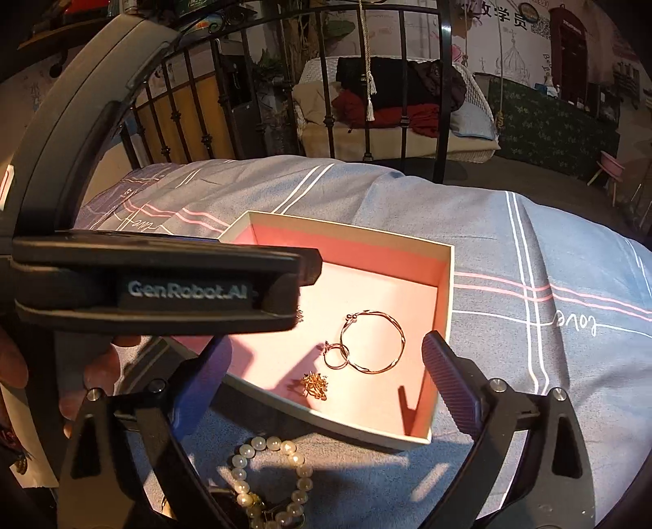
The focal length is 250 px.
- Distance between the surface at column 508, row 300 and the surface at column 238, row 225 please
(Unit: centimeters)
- roughly 27.1 centimeters
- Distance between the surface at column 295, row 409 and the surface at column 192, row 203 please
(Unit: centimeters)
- roughly 34.2 centimeters
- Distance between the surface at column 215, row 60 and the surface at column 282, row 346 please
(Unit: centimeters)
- roughly 86.7 centimeters
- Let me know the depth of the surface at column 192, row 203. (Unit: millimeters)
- roughly 344 millimeters
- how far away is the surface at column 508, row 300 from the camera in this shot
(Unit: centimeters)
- roughly 18.8 centimeters
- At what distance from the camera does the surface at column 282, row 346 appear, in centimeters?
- roughly 18.6 centimeters
